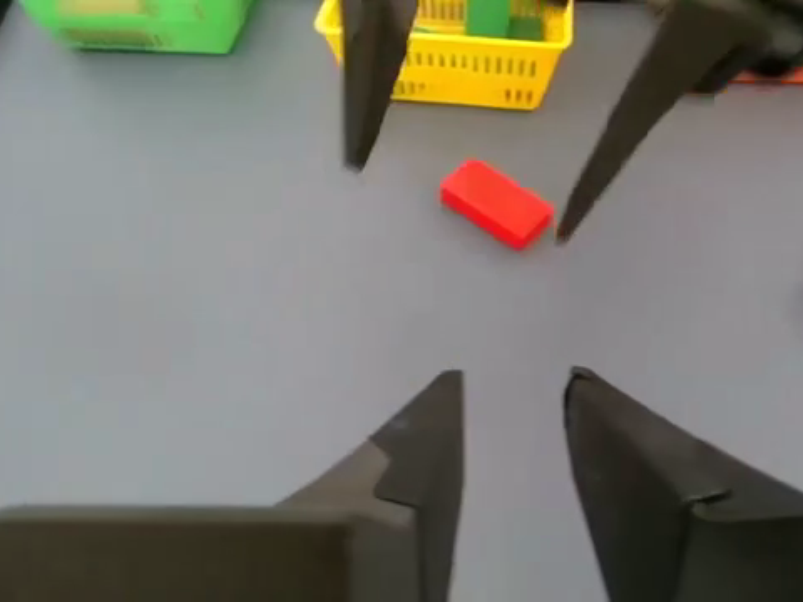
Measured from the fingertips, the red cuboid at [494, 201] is 21.1 centimetres away.
